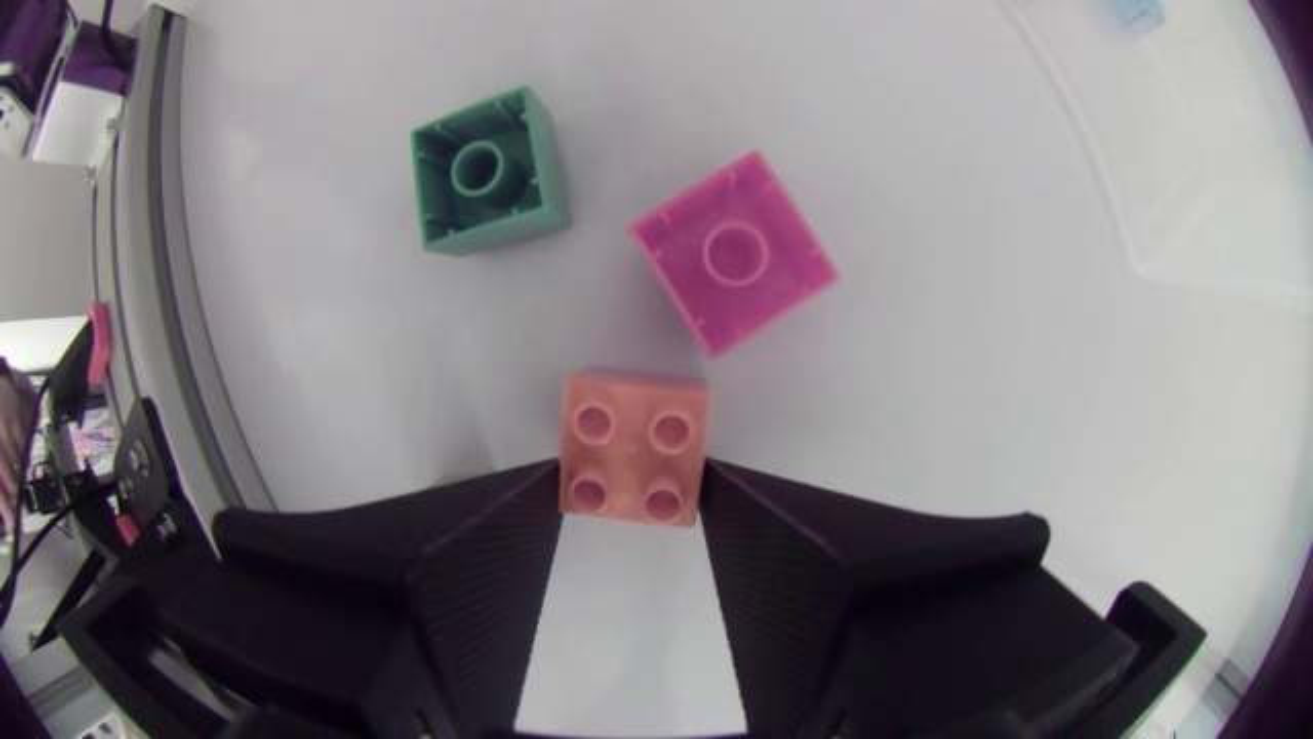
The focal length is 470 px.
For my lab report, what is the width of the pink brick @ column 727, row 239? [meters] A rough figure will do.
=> 0.03 m
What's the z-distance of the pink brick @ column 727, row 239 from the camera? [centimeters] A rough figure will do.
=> I'd say 9 cm.
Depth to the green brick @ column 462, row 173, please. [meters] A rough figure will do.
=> 0.10 m or so.
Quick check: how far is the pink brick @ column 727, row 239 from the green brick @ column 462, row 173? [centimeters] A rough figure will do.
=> Looks like 6 cm.
